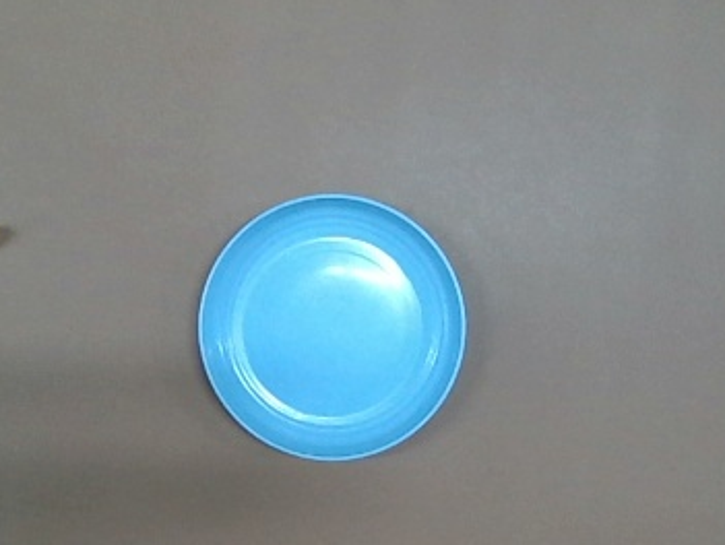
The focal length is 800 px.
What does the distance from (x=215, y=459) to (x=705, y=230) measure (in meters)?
0.418

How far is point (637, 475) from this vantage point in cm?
62.1

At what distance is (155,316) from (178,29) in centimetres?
21.5

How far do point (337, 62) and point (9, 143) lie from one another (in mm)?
255

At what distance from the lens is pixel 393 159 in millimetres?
616

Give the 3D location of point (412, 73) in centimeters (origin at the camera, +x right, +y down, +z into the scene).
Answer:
(3.7, -14.8, 61.6)

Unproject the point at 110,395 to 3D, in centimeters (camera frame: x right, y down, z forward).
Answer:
(-19.6, 9.6, 61.1)

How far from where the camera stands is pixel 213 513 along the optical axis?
613 millimetres

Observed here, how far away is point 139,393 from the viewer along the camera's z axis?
611 mm

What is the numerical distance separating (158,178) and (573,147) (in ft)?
1.034

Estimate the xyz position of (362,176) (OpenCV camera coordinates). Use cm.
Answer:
(0.0, -7.1, 61.6)

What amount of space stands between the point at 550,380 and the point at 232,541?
0.920 ft

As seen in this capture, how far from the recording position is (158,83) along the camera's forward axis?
2.006 ft

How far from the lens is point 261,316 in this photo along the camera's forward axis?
610mm

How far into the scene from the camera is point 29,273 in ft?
1.999

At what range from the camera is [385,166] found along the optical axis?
0.616 m

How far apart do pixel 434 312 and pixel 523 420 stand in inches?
4.38

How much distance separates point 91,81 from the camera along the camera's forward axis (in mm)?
610
